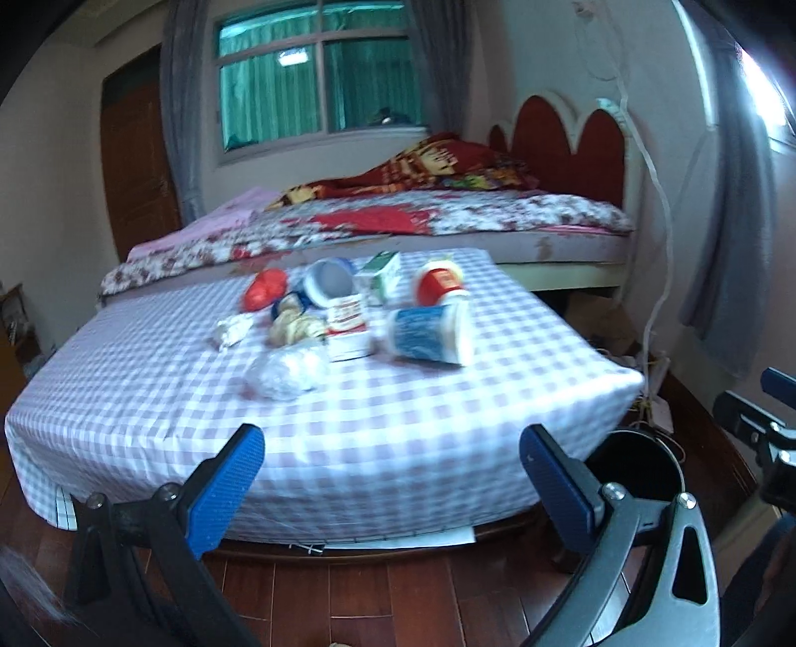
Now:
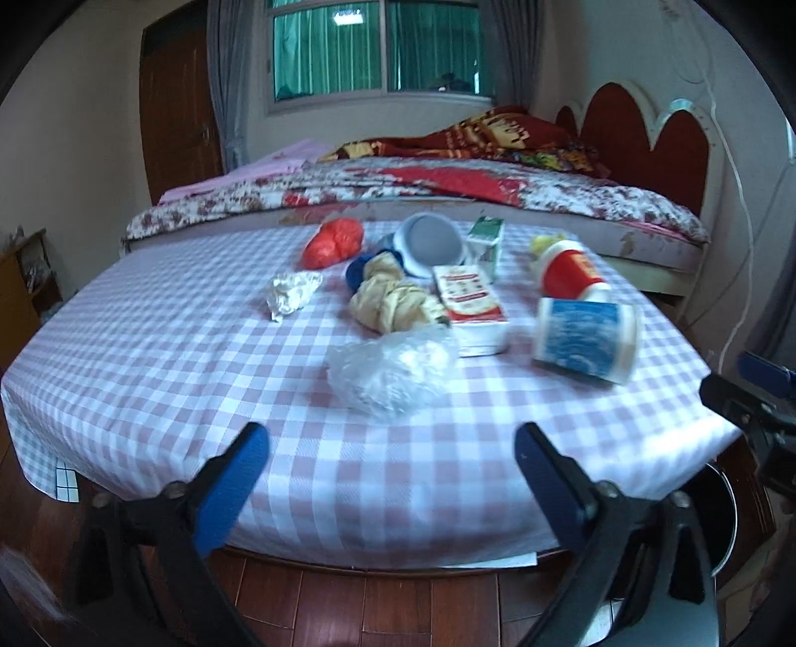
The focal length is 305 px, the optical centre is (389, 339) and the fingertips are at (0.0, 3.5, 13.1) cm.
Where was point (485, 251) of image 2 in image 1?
[372, 281]
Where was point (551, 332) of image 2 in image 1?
[394, 333]
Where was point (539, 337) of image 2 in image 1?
[388, 338]
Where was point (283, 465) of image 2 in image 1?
[222, 434]
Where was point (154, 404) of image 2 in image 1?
[143, 412]
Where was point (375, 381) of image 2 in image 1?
[269, 375]
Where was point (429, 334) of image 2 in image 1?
[303, 344]
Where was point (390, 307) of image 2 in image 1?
[290, 332]
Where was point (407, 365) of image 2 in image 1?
[286, 363]
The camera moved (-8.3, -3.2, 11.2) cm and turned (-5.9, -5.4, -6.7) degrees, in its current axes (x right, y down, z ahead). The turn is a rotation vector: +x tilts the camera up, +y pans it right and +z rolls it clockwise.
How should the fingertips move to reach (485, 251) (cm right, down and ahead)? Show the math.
Match in image 1: (372, 281)
Lens distortion: too large to triangulate
Estimated depth ≈ 32.9 cm
Right of the camera ≈ 11.0 cm
Down from the camera ≈ -10.2 cm
From the fingertips = (right, down, depth) − fingertips = (11.0, -10.2, 32.9) − (0.0, 3.5, 13.1) = (11.0, -13.7, 19.8) cm
Between the fingers? no
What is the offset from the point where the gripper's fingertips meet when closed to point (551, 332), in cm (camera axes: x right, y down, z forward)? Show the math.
Match in image 1: (394, 333)
Lens distortion: too large to triangulate
Estimated depth ≈ 20.4 cm
Right of the camera ≈ 12.0 cm
Down from the camera ≈ -0.5 cm
From the fingertips = (right, down, depth) − fingertips = (12.0, -0.5, 20.4) − (0.0, 3.5, 13.1) = (12.0, -4.0, 7.3) cm
Between the fingers? no
